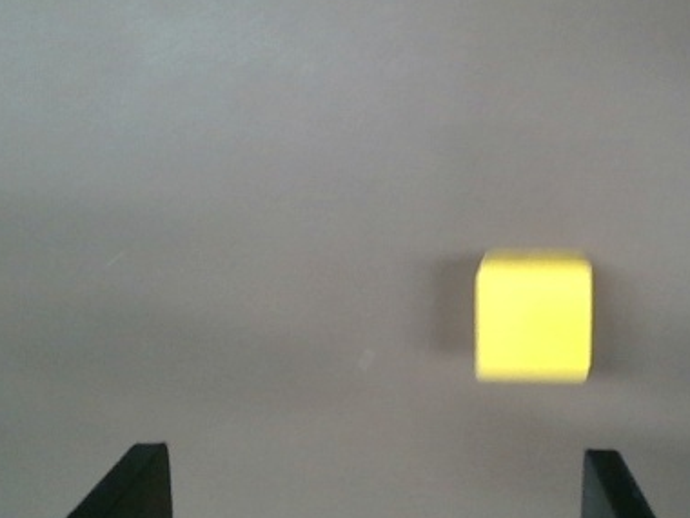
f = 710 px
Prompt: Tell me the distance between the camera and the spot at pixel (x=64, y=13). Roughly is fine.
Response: ~39 centimeters

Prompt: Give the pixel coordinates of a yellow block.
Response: (x=536, y=318)

